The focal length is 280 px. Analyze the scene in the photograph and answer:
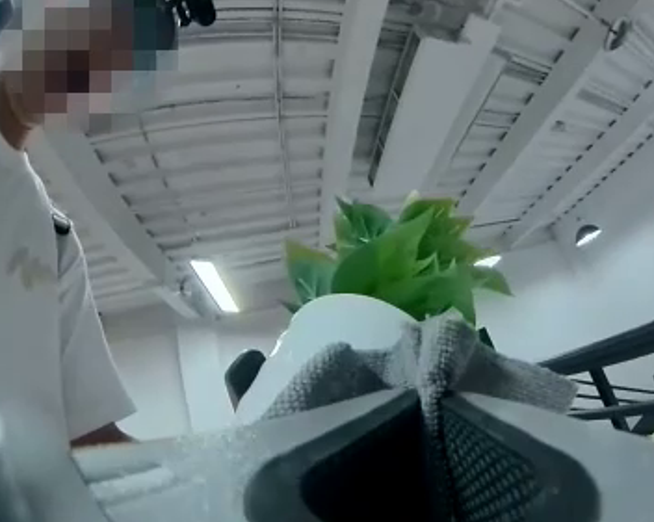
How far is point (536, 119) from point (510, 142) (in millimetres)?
416

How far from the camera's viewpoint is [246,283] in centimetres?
432.4

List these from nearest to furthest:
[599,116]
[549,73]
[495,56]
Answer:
[495,56] → [549,73] → [599,116]

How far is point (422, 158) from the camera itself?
86.39 inches

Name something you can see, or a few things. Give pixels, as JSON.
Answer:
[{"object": "pot", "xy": [333, 324]}, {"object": "person", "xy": [0, 255]}, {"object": "bunched cloth", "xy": [439, 361]}]

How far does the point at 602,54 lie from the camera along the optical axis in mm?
1188

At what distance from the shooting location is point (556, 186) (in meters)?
3.553

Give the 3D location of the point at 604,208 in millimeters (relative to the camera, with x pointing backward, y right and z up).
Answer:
(-3704, 5401, 1055)

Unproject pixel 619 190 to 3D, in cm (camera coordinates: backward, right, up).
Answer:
(-330.7, 541.3, 138.5)

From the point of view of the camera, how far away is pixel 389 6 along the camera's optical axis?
1.352 meters

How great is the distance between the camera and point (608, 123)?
7.566 ft

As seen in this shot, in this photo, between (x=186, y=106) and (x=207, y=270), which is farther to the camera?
(x=207, y=270)

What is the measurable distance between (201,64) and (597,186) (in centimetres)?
653.4

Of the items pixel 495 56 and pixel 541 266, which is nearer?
pixel 495 56

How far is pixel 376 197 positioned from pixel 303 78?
1.631 metres

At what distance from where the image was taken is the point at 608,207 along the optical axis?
3617 mm

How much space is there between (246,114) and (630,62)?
3.916 m

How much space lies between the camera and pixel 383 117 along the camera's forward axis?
203.9 centimetres
